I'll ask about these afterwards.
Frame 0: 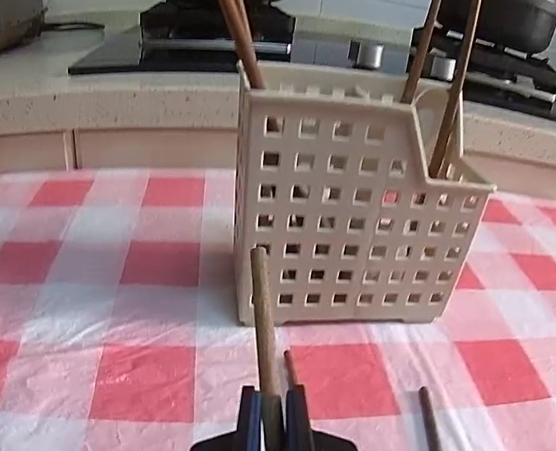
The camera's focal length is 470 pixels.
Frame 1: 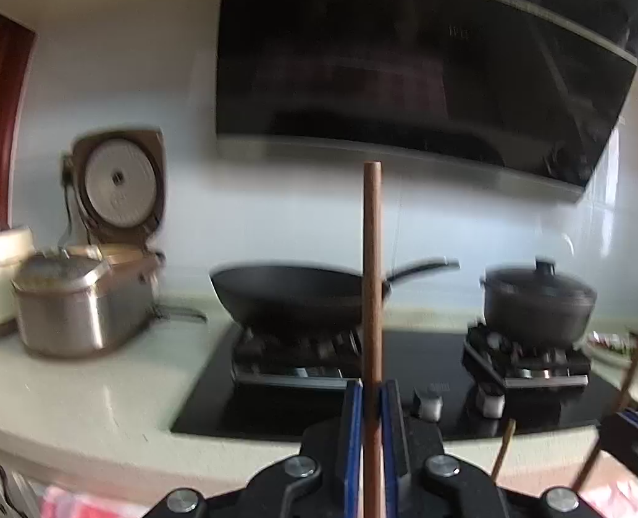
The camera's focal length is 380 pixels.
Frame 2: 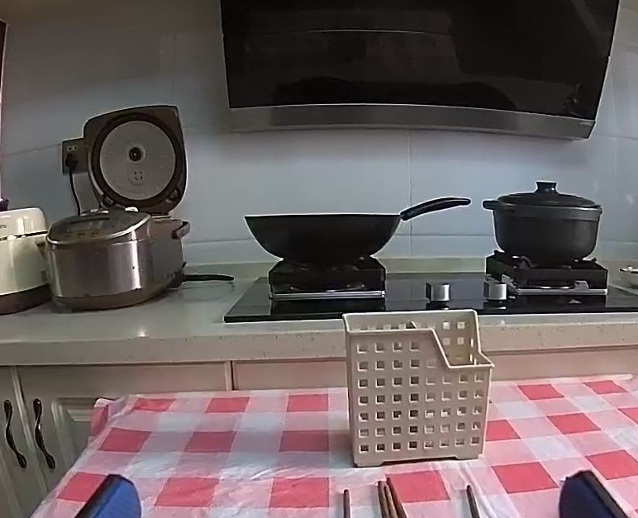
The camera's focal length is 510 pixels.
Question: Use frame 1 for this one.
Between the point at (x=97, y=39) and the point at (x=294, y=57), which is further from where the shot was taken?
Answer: It's the point at (x=97, y=39).

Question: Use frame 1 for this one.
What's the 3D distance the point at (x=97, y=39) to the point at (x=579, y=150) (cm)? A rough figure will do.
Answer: approx 133cm

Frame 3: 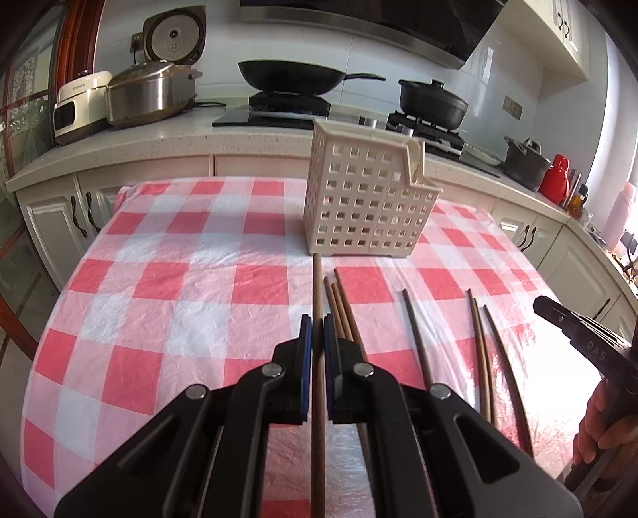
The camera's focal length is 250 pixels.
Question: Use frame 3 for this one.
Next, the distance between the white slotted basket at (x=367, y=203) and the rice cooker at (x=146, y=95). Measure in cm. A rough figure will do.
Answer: Approximately 67cm.

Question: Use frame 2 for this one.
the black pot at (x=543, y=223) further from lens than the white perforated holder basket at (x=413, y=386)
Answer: Yes

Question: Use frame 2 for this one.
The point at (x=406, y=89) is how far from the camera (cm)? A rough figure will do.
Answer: Estimated at 115cm.

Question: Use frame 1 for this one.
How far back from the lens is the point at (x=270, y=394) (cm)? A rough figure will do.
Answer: Looks like 56cm.

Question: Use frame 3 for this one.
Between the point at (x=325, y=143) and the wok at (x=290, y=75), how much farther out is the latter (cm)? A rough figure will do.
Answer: Around 27cm deeper.

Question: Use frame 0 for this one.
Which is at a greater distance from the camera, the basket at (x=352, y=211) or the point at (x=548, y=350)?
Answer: The point at (x=548, y=350) sits farther back.

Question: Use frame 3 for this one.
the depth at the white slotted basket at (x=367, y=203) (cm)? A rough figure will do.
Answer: Approximately 26cm.

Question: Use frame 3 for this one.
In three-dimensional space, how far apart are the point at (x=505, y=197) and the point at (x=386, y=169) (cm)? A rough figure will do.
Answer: The distance is about 57cm.

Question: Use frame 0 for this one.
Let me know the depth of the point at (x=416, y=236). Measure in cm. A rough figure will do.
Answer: That's 27cm.

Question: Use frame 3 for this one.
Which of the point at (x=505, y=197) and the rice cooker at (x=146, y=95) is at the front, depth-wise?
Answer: The rice cooker at (x=146, y=95).

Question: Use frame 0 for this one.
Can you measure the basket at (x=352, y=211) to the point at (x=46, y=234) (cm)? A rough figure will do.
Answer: ~26cm

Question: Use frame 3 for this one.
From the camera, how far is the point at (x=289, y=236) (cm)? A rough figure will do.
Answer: It's about 33cm away.

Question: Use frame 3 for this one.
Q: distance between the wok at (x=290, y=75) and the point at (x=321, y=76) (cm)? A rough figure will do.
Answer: Roughly 8cm in a straight line.

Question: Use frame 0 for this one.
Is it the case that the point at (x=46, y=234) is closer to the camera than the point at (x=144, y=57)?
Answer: Yes

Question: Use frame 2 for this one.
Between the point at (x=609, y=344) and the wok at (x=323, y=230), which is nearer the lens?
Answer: Pretty sure it's the point at (x=609, y=344).

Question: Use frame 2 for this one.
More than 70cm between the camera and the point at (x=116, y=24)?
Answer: Yes

